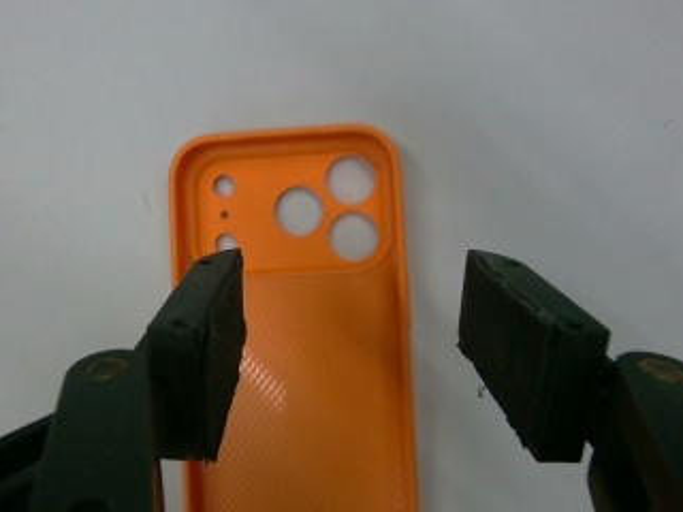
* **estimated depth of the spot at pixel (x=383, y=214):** 157 mm
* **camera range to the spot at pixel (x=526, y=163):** 159 mm
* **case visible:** yes
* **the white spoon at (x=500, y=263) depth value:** not found
